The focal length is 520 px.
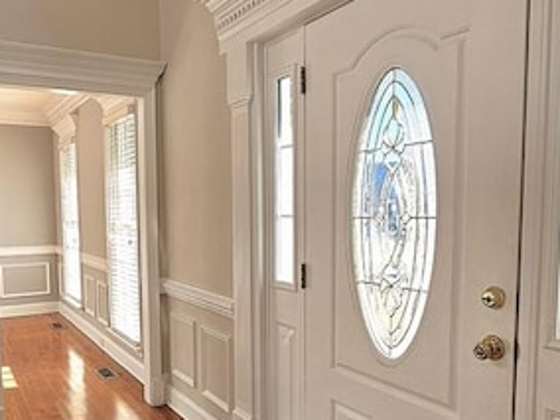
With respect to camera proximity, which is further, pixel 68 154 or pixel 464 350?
pixel 68 154

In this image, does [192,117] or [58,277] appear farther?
[58,277]

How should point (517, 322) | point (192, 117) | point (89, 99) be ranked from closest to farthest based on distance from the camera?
point (517, 322) < point (192, 117) < point (89, 99)

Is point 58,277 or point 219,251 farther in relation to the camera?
point 58,277

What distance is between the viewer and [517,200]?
4.58 ft

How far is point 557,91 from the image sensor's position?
52.1 inches

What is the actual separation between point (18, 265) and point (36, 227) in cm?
51

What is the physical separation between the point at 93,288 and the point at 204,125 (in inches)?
113

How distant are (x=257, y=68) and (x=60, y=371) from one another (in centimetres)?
308

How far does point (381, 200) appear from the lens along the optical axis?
182 centimetres

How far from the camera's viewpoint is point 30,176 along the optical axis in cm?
618

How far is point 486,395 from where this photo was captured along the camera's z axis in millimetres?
1483

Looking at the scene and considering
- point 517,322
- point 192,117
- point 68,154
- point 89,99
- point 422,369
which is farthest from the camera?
point 68,154

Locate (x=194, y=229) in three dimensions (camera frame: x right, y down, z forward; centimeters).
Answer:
(-51, 12, 299)

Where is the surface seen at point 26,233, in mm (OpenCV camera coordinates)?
(-3159, 305, 6154)

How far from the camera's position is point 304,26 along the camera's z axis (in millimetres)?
2154

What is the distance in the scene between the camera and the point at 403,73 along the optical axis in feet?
5.66

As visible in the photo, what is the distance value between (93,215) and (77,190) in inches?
22.9

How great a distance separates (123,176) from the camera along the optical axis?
4185 millimetres

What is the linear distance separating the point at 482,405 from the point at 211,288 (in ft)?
5.37

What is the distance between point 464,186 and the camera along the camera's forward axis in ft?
5.02

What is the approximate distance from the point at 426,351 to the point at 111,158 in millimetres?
3463

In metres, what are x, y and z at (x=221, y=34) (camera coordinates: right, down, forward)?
(-0.30, -0.86, 2.61)
